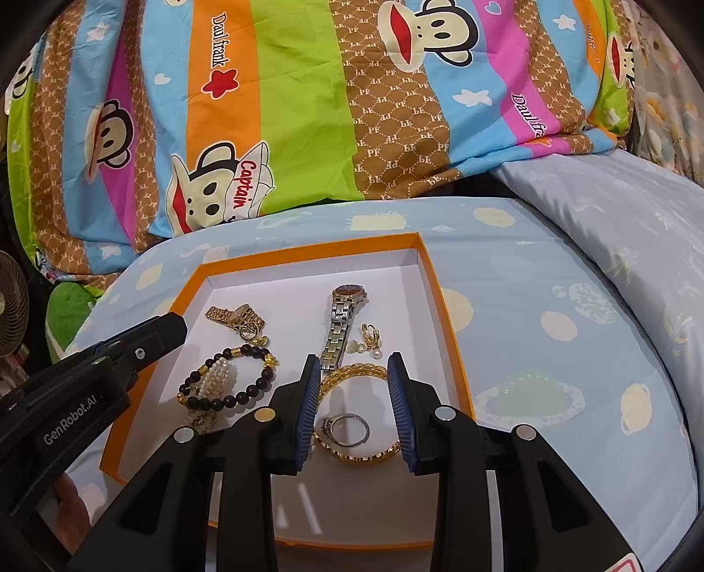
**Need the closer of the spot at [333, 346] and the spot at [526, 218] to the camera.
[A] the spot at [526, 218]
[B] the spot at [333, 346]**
[B]

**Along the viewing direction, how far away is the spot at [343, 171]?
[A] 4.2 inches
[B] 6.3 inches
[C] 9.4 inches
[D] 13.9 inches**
[D]

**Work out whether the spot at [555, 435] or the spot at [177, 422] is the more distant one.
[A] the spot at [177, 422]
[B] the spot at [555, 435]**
[A]

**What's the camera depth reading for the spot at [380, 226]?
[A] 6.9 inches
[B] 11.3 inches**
[B]

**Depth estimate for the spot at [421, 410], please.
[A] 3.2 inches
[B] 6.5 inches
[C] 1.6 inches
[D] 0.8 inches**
[A]

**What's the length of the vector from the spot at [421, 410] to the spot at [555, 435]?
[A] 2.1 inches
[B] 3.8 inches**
[B]

